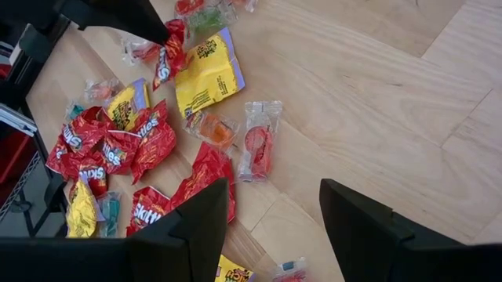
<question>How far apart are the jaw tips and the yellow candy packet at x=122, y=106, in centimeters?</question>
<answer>28.7 cm away.</answer>
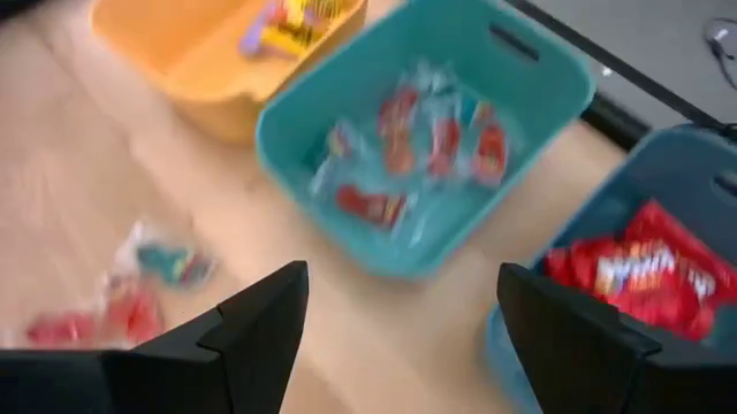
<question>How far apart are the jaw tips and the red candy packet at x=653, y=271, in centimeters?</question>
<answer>21.9 cm away.</answer>
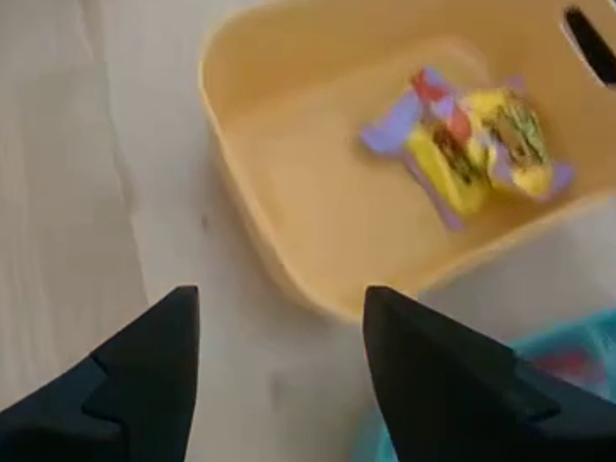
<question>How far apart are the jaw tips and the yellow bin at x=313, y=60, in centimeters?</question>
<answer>21.0 cm away.</answer>
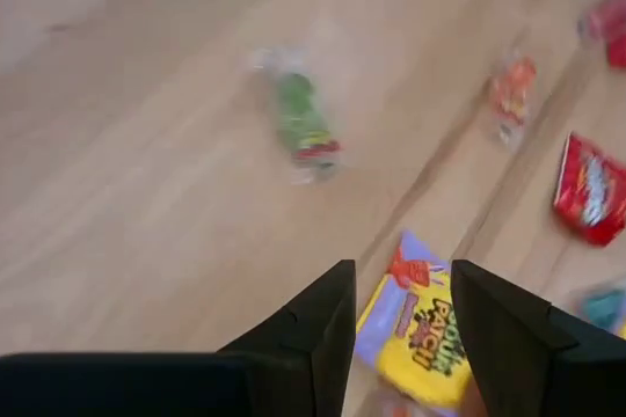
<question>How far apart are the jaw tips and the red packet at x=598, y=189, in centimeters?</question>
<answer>23.1 cm away.</answer>
